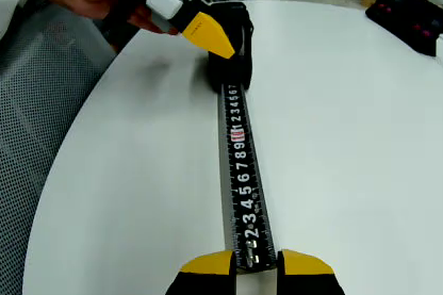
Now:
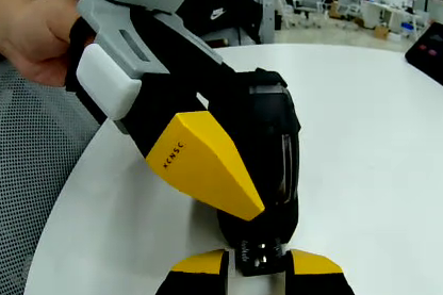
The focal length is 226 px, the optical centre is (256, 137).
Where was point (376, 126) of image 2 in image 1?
[321, 50]
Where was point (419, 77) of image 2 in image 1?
[376, 29]
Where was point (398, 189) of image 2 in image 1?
[329, 81]
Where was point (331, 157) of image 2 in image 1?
[283, 62]
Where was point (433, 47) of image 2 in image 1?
[390, 5]
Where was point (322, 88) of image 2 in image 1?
[285, 28]
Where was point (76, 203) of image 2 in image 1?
[105, 96]
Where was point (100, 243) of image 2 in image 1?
[126, 110]
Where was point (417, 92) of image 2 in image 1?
[368, 36]
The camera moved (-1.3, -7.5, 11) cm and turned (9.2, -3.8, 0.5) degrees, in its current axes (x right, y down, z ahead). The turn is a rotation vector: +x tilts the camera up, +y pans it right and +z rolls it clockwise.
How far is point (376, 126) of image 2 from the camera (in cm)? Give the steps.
Match in image 1: (321, 50)
Lens distortion: too large to triangulate
Estimated depth ≈ 23.9 cm
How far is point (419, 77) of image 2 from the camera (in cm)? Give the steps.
Match in image 1: (376, 29)
Lens distortion: too large to triangulate
Estimated depth ≈ 36.8 cm
